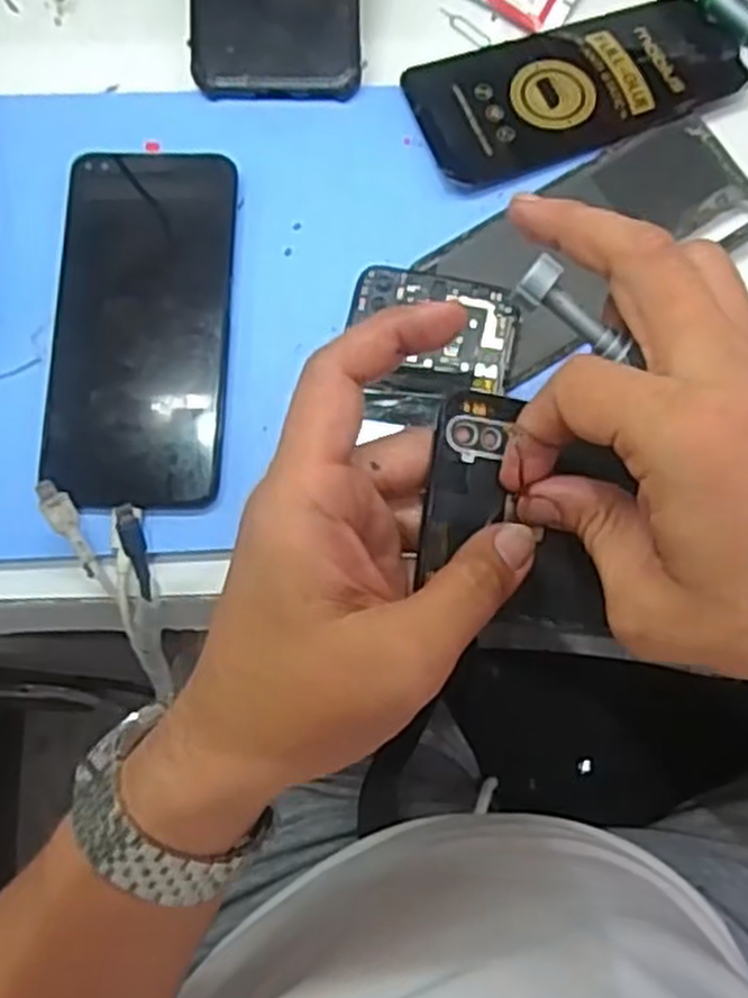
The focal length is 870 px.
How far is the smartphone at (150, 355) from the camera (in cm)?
37.5
